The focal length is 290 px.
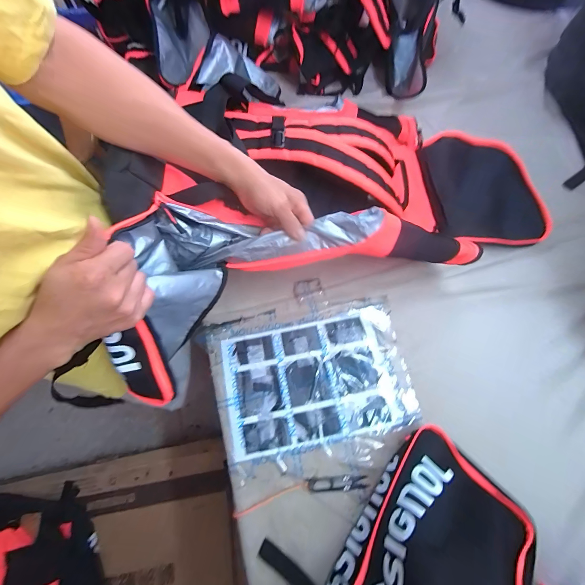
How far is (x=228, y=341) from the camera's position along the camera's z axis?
1.795 feet

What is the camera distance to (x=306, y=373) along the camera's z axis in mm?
535

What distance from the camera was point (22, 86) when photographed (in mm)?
291

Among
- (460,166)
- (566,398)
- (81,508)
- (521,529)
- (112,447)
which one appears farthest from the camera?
(112,447)

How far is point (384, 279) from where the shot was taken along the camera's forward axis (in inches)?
23.16

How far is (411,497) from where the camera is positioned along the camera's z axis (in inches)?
14.99

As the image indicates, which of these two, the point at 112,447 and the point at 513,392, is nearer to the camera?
the point at 513,392

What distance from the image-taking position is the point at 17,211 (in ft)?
0.882

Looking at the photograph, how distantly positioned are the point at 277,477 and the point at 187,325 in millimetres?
289

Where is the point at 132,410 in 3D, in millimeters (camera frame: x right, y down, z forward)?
(-668, 492, 1202)

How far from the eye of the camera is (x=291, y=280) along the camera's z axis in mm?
598

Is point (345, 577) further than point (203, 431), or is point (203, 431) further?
point (203, 431)

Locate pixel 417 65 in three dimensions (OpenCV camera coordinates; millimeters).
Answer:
(275, -499, 632)

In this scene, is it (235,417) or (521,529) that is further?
(235,417)

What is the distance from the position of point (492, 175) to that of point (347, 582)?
2.689 ft

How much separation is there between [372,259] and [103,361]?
52.5cm

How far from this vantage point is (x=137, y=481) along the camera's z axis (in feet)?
3.344

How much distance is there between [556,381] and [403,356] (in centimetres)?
28.4

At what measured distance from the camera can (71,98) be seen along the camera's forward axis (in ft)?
1.018

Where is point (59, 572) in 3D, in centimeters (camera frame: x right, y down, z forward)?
(-70.2, 84.1, 86.5)

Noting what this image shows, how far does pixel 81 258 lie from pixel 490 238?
2.219ft

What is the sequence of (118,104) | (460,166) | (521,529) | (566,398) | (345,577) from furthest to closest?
(460,166)
(566,398)
(345,577)
(521,529)
(118,104)

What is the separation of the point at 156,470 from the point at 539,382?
1.158 metres
